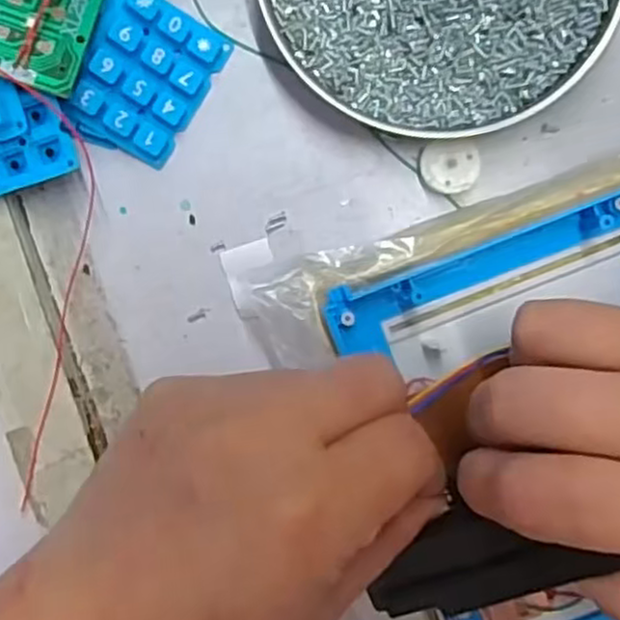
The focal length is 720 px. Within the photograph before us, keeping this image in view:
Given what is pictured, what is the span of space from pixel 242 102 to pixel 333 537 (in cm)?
17.6

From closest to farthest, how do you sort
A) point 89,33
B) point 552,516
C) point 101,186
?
point 552,516, point 89,33, point 101,186

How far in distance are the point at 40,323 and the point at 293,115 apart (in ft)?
0.426

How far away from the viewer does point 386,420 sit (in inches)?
7.90

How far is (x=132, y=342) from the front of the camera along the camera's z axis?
0.965ft

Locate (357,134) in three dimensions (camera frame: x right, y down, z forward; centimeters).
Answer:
(1.9, -7.2, 28.9)

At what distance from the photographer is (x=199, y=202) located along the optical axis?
28.9cm

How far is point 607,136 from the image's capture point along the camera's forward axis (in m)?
0.290

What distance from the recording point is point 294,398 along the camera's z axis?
0.631 feet

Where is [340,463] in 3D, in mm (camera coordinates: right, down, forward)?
(7, 38, 186)

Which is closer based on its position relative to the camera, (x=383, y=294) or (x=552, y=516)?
(x=552, y=516)

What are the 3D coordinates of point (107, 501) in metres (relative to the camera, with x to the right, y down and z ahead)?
(-0.056, 0.052, 0.201)

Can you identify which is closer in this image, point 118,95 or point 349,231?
point 118,95

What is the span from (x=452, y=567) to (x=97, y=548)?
0.108 meters

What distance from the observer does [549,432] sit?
19.6 cm

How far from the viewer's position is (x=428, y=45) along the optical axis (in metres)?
0.277

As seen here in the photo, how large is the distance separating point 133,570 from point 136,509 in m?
0.015

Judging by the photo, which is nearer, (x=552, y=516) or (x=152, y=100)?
(x=552, y=516)

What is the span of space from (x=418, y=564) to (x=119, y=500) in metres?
0.097

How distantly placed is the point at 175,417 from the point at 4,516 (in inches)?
5.20

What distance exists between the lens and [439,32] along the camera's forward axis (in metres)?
0.275

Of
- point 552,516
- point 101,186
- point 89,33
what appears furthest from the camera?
point 101,186

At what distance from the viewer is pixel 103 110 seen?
0.265 metres
